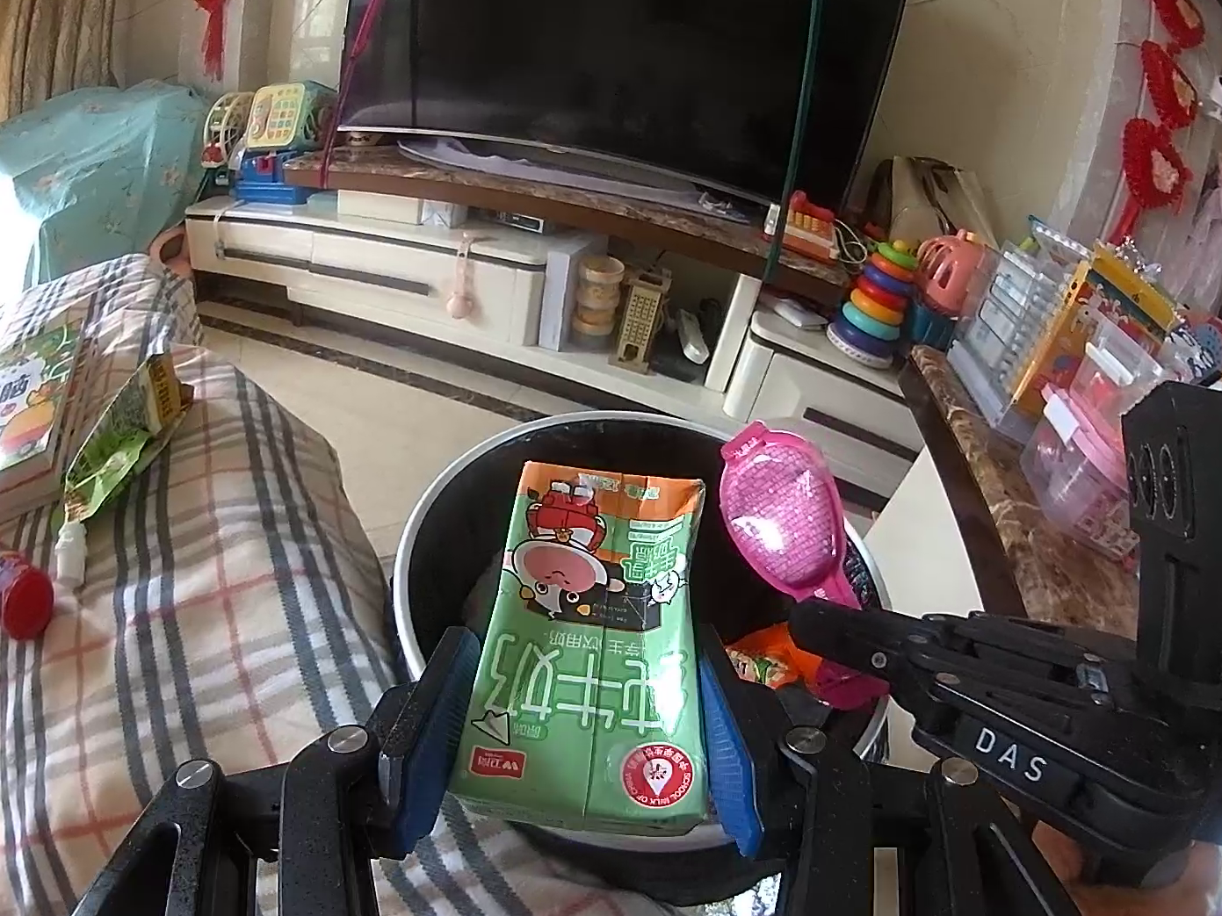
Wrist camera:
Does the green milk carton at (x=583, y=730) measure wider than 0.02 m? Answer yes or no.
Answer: Yes
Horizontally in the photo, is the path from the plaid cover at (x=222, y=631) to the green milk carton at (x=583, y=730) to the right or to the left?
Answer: Right
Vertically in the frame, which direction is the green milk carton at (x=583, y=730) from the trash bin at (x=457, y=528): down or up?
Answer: Down
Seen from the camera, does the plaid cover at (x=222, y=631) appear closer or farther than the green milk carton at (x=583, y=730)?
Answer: Farther
